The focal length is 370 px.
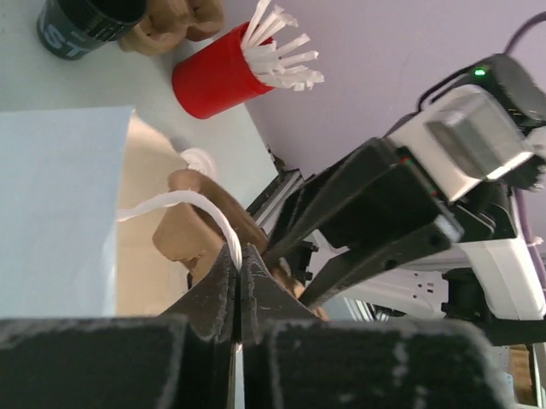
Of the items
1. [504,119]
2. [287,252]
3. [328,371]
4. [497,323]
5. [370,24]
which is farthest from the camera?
[370,24]

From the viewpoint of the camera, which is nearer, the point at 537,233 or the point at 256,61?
the point at 256,61

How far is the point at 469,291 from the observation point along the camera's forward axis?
514 mm

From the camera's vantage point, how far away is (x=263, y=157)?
780 mm

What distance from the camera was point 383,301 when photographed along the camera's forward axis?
1.766 feet

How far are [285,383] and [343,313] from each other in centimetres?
91.4

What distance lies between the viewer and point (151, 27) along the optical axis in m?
0.535

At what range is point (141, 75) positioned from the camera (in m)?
0.552

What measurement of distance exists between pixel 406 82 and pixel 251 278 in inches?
25.89

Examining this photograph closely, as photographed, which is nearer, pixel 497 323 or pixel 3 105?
pixel 3 105

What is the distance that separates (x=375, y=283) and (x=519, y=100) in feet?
1.123

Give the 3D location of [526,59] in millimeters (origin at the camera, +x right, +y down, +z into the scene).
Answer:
(377, -217, 576)

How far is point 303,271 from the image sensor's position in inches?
22.12

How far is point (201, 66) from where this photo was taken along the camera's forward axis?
565 mm

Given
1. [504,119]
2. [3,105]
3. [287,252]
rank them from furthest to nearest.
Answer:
[3,105], [287,252], [504,119]

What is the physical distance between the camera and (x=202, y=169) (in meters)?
0.593

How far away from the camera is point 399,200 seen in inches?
9.83

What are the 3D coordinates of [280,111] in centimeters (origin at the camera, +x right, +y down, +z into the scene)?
(1.4, -20.5, 80.8)

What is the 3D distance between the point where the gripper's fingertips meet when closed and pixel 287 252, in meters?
0.110

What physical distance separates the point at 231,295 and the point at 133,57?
1.825ft

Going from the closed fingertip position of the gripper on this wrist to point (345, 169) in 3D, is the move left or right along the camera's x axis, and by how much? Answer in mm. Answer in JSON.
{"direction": "right", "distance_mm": 60}

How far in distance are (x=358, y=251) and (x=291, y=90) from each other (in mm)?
569

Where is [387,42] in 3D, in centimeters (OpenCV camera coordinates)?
(19.5, -27.9, 64.3)

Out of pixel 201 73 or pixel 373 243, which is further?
pixel 201 73

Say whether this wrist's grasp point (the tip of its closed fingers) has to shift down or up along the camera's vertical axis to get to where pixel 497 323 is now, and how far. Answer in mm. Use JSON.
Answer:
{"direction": "down", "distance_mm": 130}

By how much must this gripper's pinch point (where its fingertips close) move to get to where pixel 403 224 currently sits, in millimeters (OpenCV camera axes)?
(102, -5, 108)
